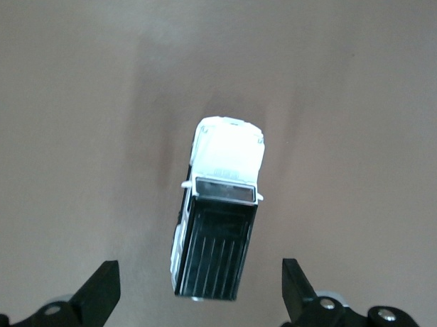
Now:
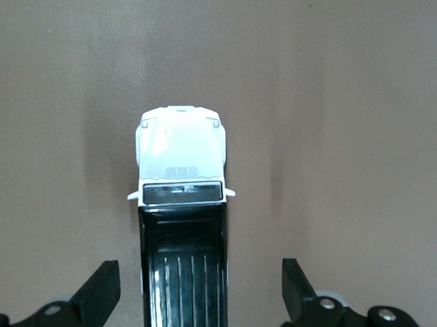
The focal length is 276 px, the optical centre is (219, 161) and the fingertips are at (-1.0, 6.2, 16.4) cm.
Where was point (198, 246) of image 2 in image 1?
[230, 233]
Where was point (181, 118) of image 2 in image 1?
[234, 130]
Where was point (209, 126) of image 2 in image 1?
[254, 141]
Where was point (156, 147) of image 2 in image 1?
[210, 150]
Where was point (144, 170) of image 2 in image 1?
[198, 166]
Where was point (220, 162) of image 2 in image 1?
[257, 171]
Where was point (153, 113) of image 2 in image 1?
[212, 121]
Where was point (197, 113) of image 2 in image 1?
[246, 128]
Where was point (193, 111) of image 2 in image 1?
[243, 125]
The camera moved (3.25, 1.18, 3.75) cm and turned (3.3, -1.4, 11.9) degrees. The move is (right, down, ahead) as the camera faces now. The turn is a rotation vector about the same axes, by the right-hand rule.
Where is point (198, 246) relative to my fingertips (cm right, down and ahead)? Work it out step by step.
Match in image 1: (230, 233)
Lens distortion: small
Corrected for the turn = (230, 233) rotated by (-3.3, 1.4, -11.9) degrees = (254, 246)
Disparity in x = 254 - 198 = 56 px
Pixels from centre = 254 - 219 = 35 px
Depth = (focal length * move right - pixels from centre * move ahead) / disparity = (276 * 3.25 - 35 * 3.75) / 56 = (897 - 131.25) / 56 = 765.75 / 56 = 13.7 cm
Right of the camera = (x - centre x) * depth / focal length = (198 - 219) * 13.7 / 276 = -1.0 cm
Down from the camera = (y - centre y) * depth / focal length = (246 - 161) * 13.7 / 276 = 4.2 cm
From the fingertips = (right, down, depth) - fingertips = (-1.0, 4.2, 13.7) - (-1.0, 6.2, 16.4) = (0.0, -2.0, -2.7) cm
Would closing now pinch that exact spot? no
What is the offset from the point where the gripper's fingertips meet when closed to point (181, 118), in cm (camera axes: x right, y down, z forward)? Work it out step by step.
Match in image 1: (234, 130)
Lens distortion: small
Corrected for the turn = (234, 130) rotated by (-3.3, 1.4, -11.9) degrees = (236, 143)
Disparity in x = 236 - 181 = 55 px
Pixels from centre = 236 - 219 = 17 px
Depth = (focal length * move right - pixels from centre * move ahead) / disparity = (276 * 3.25 - 17 * 3.75) / 55 = (897 - 63.75) / 55 = 833.25 / 55 = 15.2 cm
Right of the camera = (x - centre x) * depth / focal length = (181 - 219) * 15.2 / 276 = -2.1 cm
Down from the camera = (y - centre y) * depth / focal length = (118 - 161) * 15.2 / 276 = -2.4 cm
From the fingertips = (right, down, depth) - fingertips = (-2.1, -2.4, 15.2) - (-1.0, 6.2, 16.4) = (-1.1, -8.6, -1.2) cm
Would closing now pinch that exact spot? no
